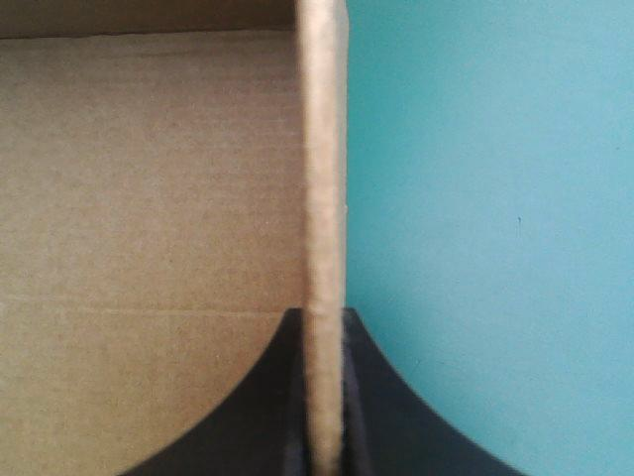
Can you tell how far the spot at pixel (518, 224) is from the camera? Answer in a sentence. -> The scene depth at the spot at pixel (518, 224) is 0.352 metres.
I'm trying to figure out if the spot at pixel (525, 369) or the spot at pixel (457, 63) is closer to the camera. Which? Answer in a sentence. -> In the depth comparison of the spot at pixel (525, 369) and the spot at pixel (457, 63), the closer one is the spot at pixel (525, 369).
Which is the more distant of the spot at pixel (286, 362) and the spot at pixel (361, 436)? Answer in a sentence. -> Comparing the spot at pixel (286, 362) with the spot at pixel (361, 436), the object at greater depth is the spot at pixel (286, 362).
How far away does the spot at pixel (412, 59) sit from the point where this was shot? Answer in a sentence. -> Relative to the camera, the spot at pixel (412, 59) sits at a depth of 0.420 metres.
